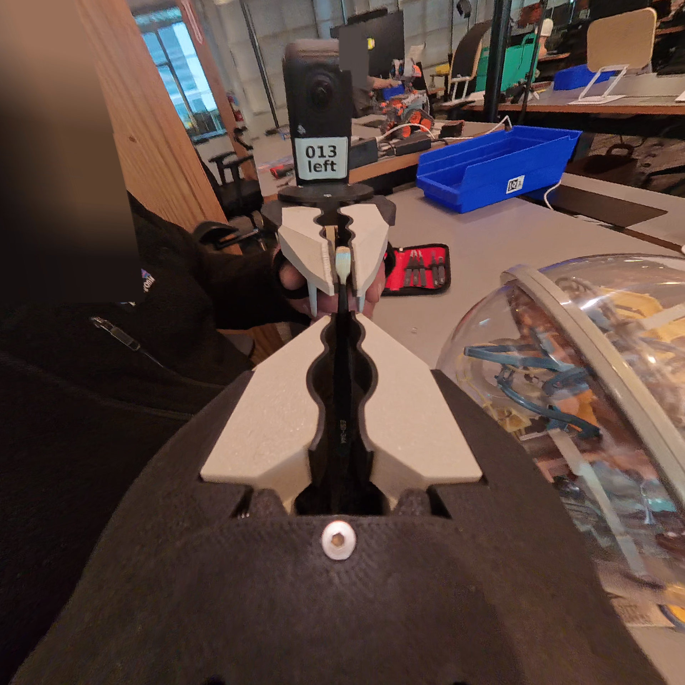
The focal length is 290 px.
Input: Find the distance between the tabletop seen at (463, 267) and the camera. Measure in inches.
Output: ~20.6 inches
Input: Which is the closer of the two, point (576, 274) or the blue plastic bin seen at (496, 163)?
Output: point (576, 274)
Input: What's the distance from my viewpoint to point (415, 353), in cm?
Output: ~39.7 centimeters
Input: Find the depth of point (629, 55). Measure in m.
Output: ~1.477 meters
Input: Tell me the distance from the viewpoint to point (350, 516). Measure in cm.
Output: ~5.3 centimeters
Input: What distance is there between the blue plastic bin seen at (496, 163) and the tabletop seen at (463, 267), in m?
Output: ~0.289 meters
